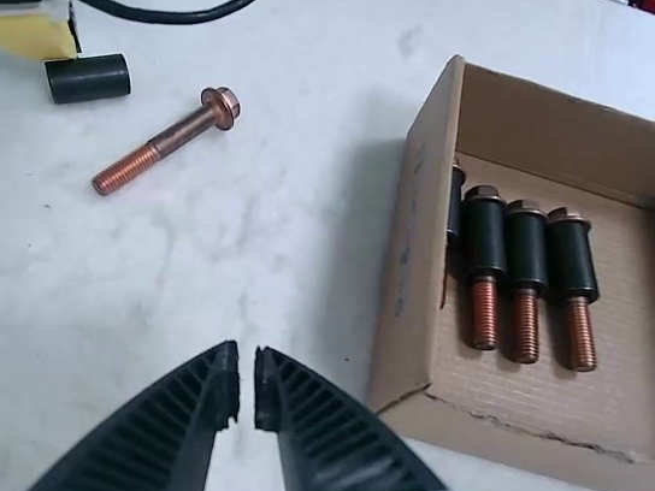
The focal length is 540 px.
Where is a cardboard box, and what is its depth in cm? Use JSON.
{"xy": [549, 147], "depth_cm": 27.0}
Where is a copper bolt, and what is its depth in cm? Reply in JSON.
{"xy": [219, 108], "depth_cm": 26.1}
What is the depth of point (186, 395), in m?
0.115
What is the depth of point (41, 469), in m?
0.187
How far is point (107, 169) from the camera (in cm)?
23.8
